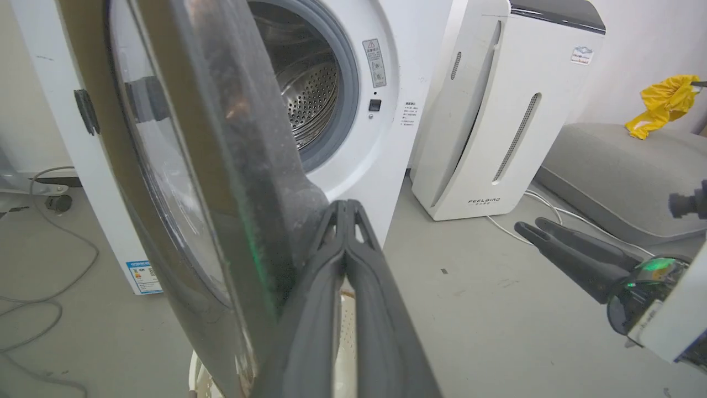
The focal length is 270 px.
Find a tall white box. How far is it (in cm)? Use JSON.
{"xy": [497, 110], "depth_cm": 75.8}
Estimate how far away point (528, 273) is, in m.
0.867
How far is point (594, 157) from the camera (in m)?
1.092
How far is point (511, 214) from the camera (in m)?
1.127
